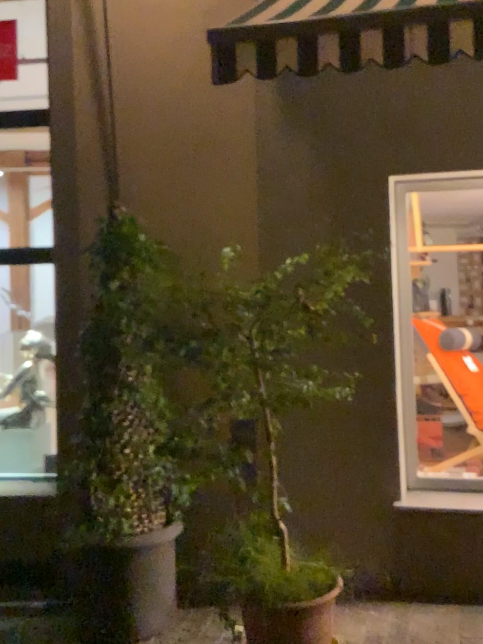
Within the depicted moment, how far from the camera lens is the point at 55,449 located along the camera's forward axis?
16.2 ft

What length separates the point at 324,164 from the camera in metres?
4.49

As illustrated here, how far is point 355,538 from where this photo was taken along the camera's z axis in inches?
179

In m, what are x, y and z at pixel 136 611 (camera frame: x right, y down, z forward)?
(-0.51, 1.41, 4.25)

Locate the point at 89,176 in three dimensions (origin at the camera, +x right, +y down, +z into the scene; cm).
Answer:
(-88, -84, 480)

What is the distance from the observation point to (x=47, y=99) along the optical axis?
16.0 ft

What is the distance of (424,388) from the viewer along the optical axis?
4756 millimetres

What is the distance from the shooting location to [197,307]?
377cm

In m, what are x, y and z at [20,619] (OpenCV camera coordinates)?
(-1.14, 1.53, 4.53)

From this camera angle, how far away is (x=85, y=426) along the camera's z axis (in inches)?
174

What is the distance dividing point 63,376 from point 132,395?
0.99 meters

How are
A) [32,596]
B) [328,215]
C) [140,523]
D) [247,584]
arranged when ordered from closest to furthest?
[247,584] < [140,523] < [328,215] < [32,596]

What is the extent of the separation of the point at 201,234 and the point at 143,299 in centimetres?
95

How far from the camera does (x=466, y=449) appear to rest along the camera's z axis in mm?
4798

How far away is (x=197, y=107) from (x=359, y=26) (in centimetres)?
169

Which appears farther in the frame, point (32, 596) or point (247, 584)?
point (32, 596)

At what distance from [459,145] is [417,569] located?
2.24 m

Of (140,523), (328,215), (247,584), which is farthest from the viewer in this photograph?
(328,215)

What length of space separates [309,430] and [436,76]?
6.62 feet

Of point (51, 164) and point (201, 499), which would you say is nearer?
point (201, 499)

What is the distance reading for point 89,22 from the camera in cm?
474

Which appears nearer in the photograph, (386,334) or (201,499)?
(201,499)

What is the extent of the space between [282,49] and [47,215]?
90.3 inches
